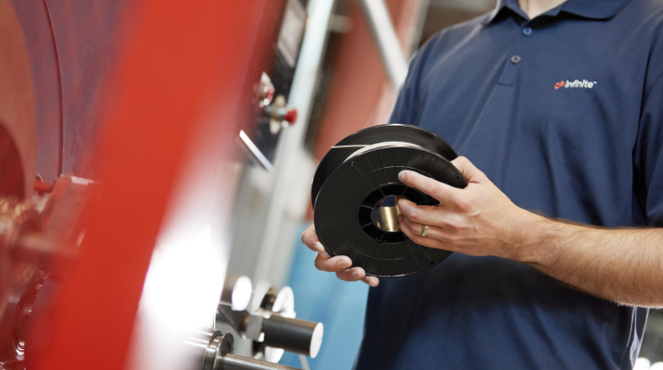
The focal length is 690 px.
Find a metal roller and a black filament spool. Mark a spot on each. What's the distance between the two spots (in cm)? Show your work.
Metal roller: at (293, 335), depth ≈ 100.8 cm
Black filament spool: at (373, 186), depth ≈ 82.2 cm
Gap across the image ≈ 24.3 cm
Depth gap = 100.8 − 82.2 = 18.6 cm
Straight-line distance = √(gap across the image² + depth gap²) = √(24.3² + 18.6²) = 30.6 cm
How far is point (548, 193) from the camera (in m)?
1.02
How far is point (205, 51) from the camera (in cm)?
67.0
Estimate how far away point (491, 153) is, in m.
1.07
